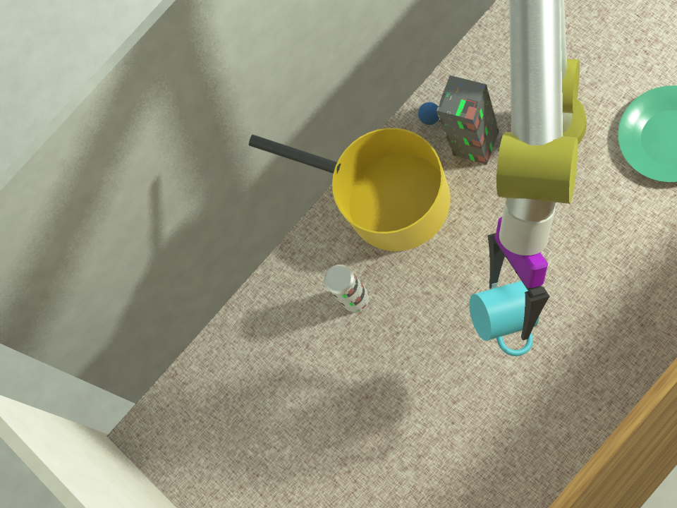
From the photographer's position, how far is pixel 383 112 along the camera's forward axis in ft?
9.63

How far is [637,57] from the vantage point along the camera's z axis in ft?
7.12

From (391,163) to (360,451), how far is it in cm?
54.3

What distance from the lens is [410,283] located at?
2144 millimetres

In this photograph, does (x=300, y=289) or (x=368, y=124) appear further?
(x=368, y=124)

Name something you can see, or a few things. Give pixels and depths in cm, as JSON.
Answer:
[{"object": "can", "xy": [346, 288], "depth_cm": 202.9}, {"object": "pot", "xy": [383, 185], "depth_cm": 220.9}]

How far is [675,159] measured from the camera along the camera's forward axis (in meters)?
2.09

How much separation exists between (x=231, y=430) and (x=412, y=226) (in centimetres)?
49.9

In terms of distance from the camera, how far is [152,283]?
2600 millimetres

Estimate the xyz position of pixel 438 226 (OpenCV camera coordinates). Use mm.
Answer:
(183, -51, 2147)

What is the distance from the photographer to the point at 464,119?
78.63 inches

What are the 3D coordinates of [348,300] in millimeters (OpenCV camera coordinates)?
(17, 83, 2078)

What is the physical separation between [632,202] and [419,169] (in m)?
0.39

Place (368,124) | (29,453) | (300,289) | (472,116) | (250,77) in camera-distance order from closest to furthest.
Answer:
(29,453) → (472,116) → (300,289) → (250,77) → (368,124)

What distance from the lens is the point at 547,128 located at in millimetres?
1578

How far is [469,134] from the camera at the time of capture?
6.750 ft

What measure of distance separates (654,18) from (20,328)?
1.35m

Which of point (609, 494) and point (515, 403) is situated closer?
point (609, 494)
